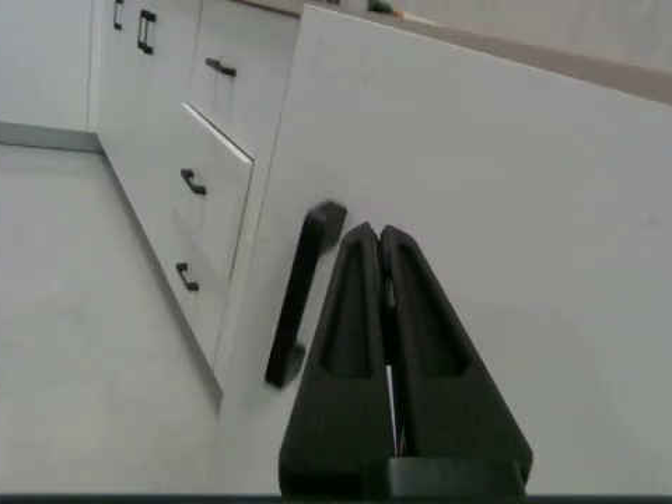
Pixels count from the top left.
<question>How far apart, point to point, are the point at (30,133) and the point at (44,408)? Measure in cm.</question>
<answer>Approx. 139.0cm</answer>
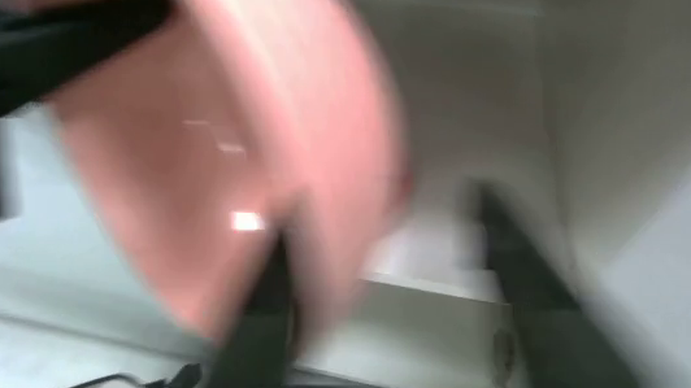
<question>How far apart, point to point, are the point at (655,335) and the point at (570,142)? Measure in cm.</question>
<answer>Approx. 20.2cm</answer>
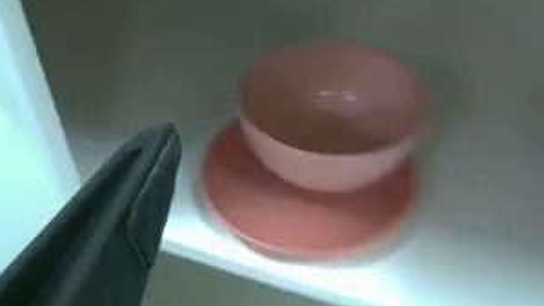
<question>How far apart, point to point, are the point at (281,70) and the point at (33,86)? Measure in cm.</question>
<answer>Approx. 17.9cm</answer>
